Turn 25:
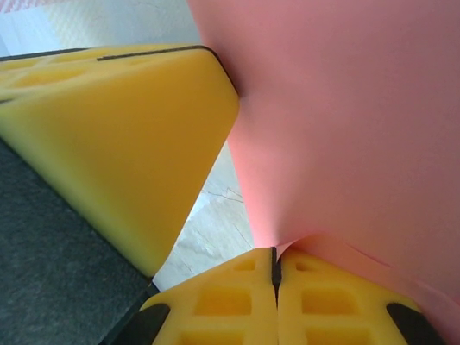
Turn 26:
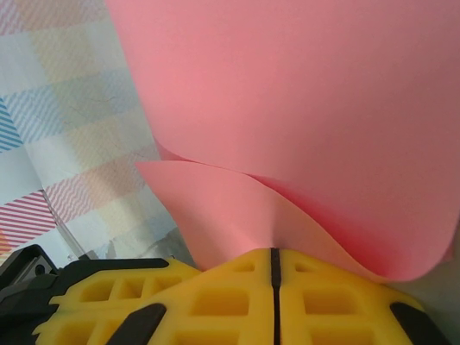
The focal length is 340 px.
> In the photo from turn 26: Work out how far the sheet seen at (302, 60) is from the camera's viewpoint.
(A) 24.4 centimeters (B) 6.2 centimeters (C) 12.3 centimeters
B
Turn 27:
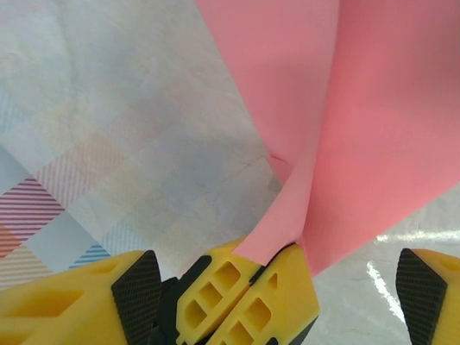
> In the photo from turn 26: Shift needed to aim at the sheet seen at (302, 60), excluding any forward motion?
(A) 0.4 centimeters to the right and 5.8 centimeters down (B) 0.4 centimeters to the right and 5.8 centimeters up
B
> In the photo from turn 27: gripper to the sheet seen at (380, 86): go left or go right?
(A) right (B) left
A
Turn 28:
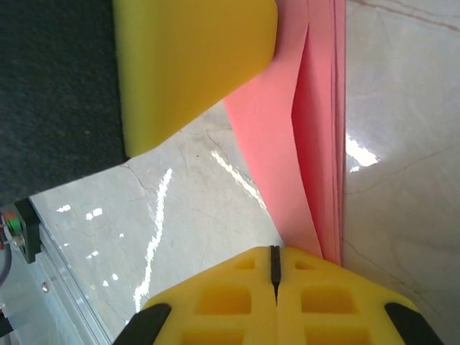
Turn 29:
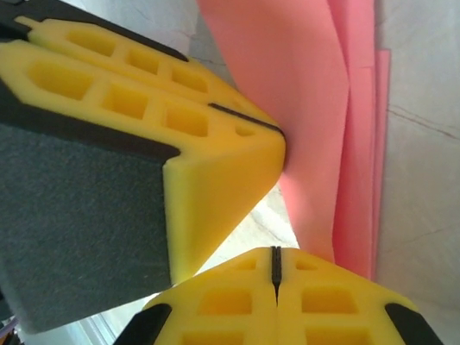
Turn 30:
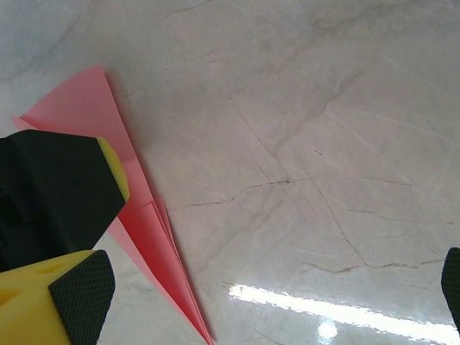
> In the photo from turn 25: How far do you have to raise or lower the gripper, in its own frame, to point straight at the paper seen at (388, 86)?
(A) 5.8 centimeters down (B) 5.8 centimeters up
B
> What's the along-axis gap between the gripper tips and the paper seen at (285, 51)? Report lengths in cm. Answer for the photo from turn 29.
1.8 centimeters.
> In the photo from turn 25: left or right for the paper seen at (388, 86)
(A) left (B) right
B
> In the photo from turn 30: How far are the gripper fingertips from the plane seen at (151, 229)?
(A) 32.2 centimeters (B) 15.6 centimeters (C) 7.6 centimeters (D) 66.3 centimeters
B
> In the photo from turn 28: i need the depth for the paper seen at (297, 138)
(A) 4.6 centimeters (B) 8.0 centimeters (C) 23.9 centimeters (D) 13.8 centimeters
B
